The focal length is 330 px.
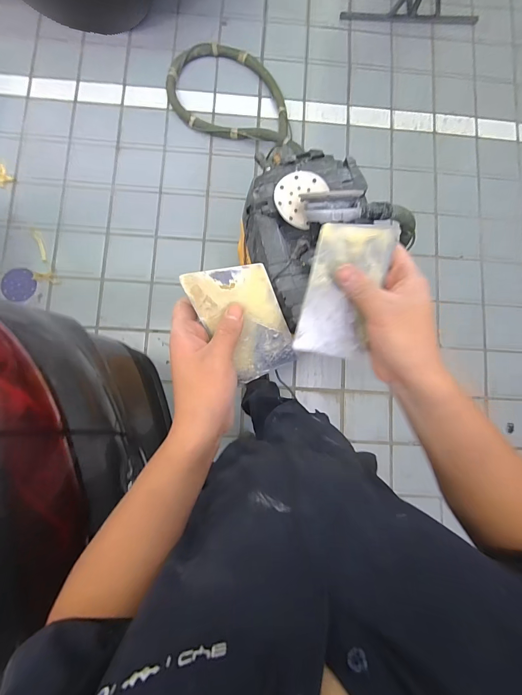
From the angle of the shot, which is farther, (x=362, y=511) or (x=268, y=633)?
(x=362, y=511)

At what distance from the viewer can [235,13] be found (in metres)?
1.649

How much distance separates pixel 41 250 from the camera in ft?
4.784

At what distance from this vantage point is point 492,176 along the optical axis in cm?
159.9

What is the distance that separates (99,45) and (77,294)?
1279 mm

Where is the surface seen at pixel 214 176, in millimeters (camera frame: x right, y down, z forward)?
(-212, -785, 1534)

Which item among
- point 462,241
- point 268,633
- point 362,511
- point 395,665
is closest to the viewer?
point 395,665

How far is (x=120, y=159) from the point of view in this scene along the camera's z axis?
60.97 inches

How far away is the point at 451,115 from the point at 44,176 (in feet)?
6.455

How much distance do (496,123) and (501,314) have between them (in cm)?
95.3

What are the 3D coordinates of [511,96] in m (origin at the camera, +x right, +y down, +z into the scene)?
(1.240, -1.248, 1.657)

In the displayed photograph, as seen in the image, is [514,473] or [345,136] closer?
[514,473]

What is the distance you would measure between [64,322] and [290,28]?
6.131 ft

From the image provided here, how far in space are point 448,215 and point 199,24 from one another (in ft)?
4.959

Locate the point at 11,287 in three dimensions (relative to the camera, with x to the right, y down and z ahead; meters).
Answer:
(-1.068, -0.259, 1.429)

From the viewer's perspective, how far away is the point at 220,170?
1.535 metres

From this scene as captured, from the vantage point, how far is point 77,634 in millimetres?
260

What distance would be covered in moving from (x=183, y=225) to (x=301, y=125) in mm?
738

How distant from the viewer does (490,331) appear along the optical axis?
1.532 metres

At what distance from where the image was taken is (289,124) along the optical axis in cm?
157.4

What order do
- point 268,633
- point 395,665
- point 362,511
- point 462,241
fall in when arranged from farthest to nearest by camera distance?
point 462,241 → point 362,511 → point 268,633 → point 395,665

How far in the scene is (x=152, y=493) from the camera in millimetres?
286

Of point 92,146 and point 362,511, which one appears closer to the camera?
point 362,511
